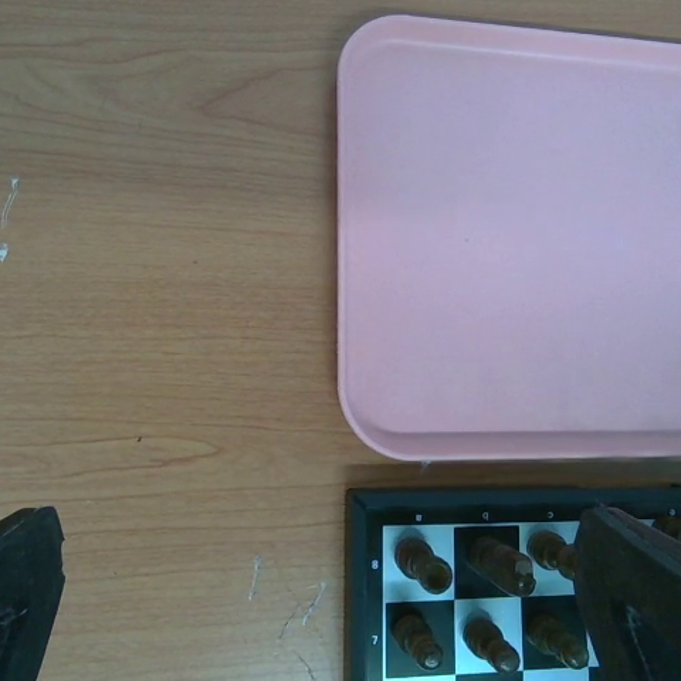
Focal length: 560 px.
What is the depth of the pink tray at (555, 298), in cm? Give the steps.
Physical size ≈ 22.3 cm
Opposite edges: (556, 31), (556, 457)
Size in pixels = 457 - 31 = 426 px
Depth = focal length * physical size / size in pixels = 560 * 22.3 / 426 = 29.3 cm
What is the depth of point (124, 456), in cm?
24.6
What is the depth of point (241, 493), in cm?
25.2
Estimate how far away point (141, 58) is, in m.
0.270
